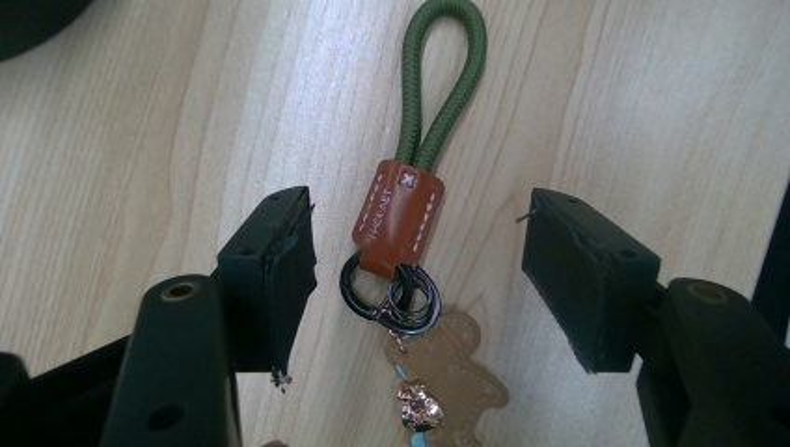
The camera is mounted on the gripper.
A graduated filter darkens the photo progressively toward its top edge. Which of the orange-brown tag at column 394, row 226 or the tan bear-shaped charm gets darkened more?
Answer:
The orange-brown tag.
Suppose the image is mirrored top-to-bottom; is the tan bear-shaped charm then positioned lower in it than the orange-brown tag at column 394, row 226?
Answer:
No.
